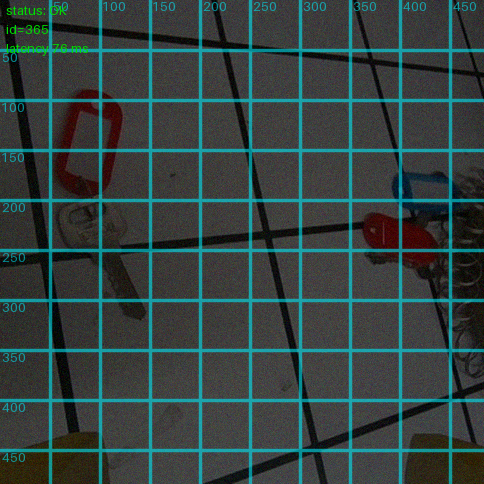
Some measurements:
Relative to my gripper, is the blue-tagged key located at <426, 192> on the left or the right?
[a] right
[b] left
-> [a] right
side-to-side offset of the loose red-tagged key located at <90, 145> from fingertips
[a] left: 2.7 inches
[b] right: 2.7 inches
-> [a] left: 2.7 inches
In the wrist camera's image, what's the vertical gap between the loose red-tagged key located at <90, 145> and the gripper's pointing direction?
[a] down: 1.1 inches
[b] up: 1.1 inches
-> [b] up: 1.1 inches
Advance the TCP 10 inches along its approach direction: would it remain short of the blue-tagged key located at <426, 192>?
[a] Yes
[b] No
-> [b] No
